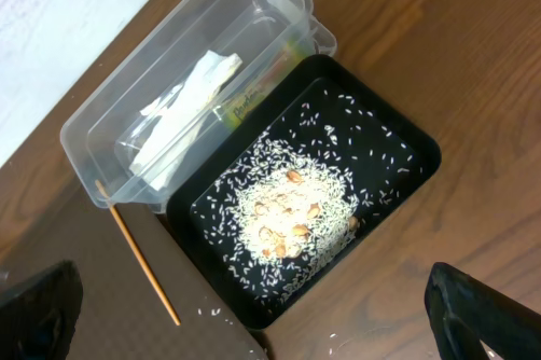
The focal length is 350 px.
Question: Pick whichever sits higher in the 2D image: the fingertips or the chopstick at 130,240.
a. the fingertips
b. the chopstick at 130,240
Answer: b. the chopstick at 130,240

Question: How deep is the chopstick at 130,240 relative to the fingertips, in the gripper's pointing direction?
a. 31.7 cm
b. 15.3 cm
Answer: a. 31.7 cm

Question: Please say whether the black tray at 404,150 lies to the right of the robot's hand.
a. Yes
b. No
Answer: a. Yes

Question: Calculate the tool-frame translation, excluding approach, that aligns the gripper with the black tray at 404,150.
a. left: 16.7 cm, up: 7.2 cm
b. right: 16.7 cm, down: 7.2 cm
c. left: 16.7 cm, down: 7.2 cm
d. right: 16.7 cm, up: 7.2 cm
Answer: b. right: 16.7 cm, down: 7.2 cm

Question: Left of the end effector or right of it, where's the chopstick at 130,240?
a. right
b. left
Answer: b. left

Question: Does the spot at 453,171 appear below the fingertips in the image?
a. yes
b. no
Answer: b. no

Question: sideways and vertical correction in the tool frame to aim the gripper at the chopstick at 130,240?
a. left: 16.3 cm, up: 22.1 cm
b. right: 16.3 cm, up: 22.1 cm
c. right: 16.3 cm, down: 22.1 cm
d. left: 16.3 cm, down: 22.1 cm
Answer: d. left: 16.3 cm, down: 22.1 cm

